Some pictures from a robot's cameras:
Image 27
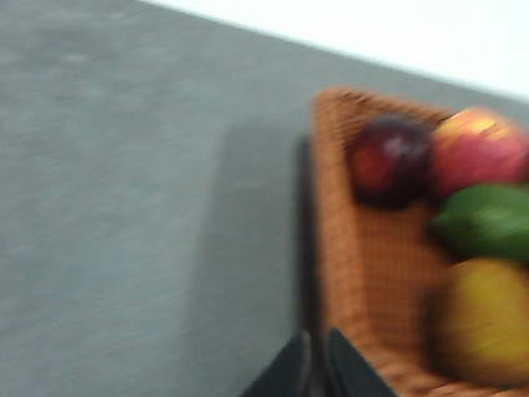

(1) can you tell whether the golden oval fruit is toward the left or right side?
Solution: Right
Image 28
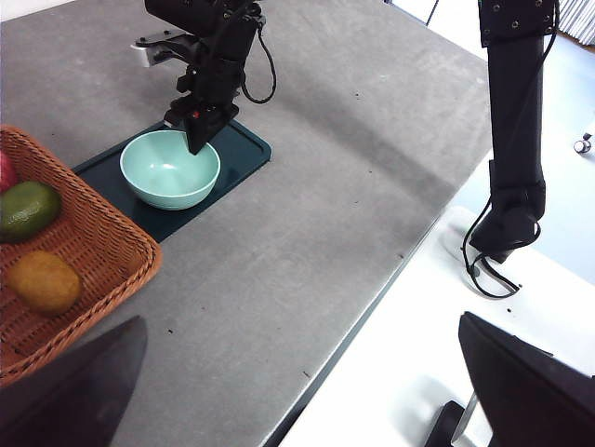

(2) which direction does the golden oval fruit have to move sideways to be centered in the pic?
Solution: Right
